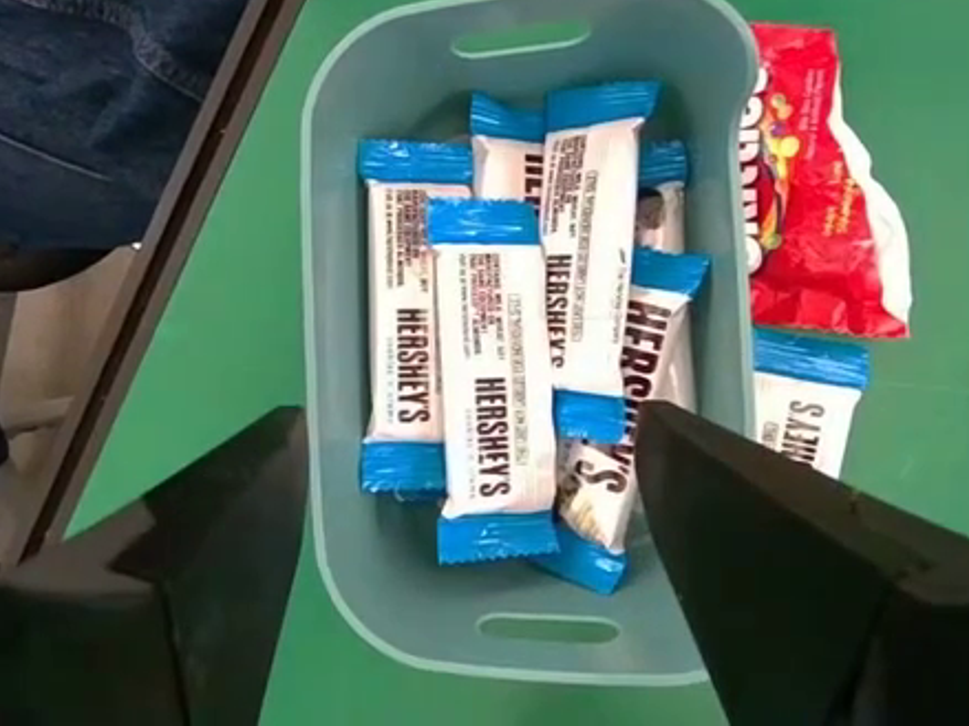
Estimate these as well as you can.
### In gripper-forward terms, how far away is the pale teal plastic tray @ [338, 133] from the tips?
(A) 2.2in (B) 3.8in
(B) 3.8in

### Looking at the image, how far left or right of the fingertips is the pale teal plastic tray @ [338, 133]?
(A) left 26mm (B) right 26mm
(A) left 26mm

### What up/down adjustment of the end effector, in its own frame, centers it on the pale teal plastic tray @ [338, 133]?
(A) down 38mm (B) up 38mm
(B) up 38mm

